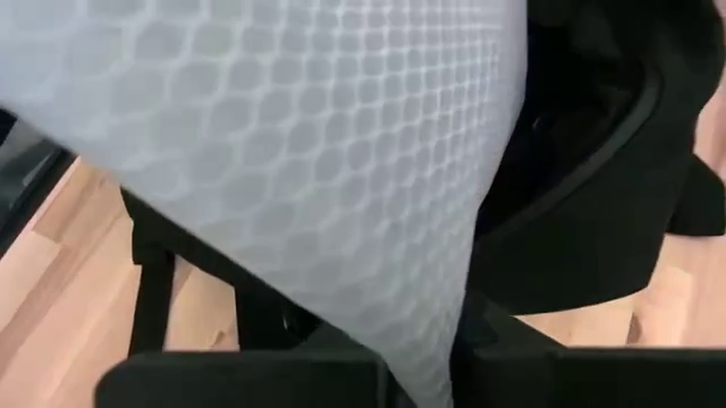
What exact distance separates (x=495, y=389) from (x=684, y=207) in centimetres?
38.3

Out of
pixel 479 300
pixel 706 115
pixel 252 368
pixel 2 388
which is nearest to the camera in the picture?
pixel 252 368

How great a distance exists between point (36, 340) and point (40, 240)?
80 mm

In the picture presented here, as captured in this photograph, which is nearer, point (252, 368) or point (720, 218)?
point (252, 368)

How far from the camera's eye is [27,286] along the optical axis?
29.1 centimetres

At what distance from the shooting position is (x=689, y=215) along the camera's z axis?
0.325 metres

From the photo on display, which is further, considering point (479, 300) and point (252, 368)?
point (479, 300)

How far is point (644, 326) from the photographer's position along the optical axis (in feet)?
1.013

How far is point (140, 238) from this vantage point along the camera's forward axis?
305 mm

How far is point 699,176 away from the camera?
1.062ft

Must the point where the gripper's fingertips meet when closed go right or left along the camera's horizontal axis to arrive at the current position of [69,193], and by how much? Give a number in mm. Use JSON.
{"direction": "left", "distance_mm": 267}

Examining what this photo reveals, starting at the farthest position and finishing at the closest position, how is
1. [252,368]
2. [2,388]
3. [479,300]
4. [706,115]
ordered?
[706,115] → [2,388] → [479,300] → [252,368]

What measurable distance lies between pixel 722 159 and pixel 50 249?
24.57 inches

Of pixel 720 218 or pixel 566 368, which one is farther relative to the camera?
pixel 720 218

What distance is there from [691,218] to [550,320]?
163 mm

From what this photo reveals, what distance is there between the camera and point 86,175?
12.56 inches

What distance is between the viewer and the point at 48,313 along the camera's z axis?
0.939 ft

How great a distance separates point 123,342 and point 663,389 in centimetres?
34.3

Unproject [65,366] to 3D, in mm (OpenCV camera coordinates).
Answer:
(-229, 123, 277)

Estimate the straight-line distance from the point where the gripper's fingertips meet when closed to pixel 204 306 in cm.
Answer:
24.2

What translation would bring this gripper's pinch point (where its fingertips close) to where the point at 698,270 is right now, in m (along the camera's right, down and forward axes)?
(0.289, 0.039, 0.217)

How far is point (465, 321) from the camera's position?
6.6 cm

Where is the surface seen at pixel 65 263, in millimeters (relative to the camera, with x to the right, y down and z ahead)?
(-247, 47, 298)

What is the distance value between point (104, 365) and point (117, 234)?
0.340ft

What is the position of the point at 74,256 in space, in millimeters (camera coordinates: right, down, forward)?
(-241, 42, 299)

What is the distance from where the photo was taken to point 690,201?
323mm

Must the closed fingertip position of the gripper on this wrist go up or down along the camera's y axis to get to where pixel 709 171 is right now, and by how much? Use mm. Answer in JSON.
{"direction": "up", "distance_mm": 50}
